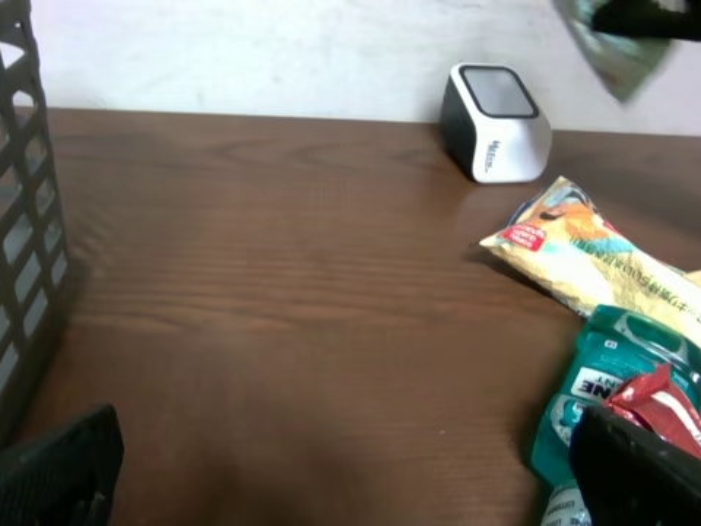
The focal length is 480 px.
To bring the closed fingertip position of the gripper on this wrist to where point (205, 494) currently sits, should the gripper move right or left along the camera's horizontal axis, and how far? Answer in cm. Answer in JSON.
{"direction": "left", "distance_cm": 6.6}

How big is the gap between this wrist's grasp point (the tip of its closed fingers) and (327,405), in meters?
0.179

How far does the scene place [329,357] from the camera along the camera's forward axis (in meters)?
0.295

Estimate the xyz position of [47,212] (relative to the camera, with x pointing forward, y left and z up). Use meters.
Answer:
(0.235, 0.153, 0.025)

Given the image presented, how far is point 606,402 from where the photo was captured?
0.698 feet

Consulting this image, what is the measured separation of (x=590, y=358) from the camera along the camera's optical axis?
0.897 ft

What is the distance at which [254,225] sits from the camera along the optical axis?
1.289 ft

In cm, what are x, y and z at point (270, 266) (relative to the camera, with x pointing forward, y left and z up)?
(35.5, 6.0, -0.3)

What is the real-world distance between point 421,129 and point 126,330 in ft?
1.398

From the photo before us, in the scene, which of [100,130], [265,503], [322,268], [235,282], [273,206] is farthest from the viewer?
[100,130]

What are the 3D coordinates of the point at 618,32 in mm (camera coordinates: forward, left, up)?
(331, -187, 160)

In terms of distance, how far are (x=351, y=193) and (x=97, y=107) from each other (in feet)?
1.064

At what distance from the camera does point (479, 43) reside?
1.814 feet

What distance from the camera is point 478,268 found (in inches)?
15.03

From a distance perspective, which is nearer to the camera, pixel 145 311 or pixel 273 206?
pixel 145 311

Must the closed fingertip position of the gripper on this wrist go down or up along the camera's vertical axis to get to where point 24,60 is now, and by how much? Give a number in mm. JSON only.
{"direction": "up", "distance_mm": 119}

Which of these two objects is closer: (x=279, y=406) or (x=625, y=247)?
(x=279, y=406)

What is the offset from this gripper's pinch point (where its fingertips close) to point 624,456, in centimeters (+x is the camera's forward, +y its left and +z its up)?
(-1.7, -4.8, 0.2)

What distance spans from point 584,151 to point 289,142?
1.203ft

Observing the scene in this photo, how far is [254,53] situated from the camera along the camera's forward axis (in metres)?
0.525

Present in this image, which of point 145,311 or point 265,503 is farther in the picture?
point 145,311

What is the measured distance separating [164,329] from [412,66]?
42.3 cm

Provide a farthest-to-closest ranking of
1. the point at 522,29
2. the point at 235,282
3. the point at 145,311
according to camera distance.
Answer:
the point at 522,29 > the point at 235,282 > the point at 145,311

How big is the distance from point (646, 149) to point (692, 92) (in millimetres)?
107

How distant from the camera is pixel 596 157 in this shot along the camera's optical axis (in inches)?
22.87

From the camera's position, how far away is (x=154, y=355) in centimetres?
27.9

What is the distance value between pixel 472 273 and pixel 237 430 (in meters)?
0.216
